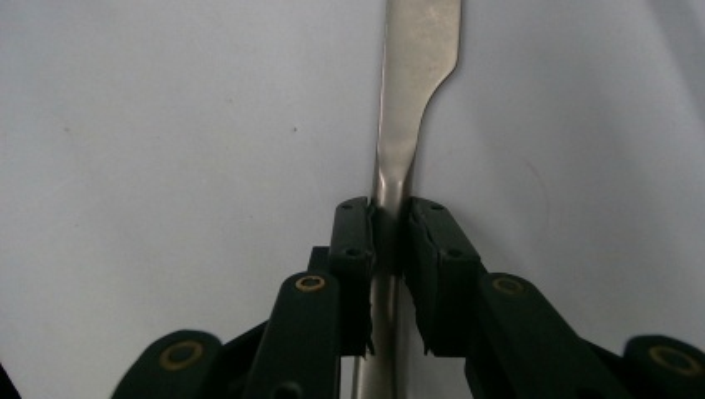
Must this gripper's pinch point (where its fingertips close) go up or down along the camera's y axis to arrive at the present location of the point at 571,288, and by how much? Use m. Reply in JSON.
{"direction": "down", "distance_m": 0.020}

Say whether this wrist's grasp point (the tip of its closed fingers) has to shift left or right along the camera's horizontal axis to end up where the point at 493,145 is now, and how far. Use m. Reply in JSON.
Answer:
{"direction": "right", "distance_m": 0.032}

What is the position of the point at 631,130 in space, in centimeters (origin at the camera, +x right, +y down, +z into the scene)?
(7.8, -1.9, 10.0)

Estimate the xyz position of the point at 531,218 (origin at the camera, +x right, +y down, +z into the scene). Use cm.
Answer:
(5.2, 0.6, 10.5)

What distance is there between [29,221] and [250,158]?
0.08 metres

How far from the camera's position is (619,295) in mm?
105

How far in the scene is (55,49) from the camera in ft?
0.37

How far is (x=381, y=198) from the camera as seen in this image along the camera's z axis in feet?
0.30

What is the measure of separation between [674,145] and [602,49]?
33mm

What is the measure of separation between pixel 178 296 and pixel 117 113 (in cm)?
6.1

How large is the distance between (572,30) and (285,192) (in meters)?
0.09

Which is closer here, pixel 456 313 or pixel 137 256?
pixel 456 313

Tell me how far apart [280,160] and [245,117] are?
0.02 m

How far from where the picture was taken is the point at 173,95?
0.11 meters

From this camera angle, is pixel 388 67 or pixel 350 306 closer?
pixel 350 306

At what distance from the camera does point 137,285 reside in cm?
11.8

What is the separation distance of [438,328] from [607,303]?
68 mm

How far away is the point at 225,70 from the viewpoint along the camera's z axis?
4.28 inches

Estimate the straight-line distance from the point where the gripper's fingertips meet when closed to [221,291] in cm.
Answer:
5.6

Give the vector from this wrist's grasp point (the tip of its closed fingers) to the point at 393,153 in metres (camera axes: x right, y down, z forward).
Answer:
(0.003, -0.019, -0.010)

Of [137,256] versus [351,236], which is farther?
[137,256]

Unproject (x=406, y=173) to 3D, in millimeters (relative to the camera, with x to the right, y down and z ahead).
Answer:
(14, -7, 96)

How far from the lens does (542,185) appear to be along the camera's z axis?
0.10m

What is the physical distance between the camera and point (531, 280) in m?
0.11

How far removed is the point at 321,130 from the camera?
0.354ft
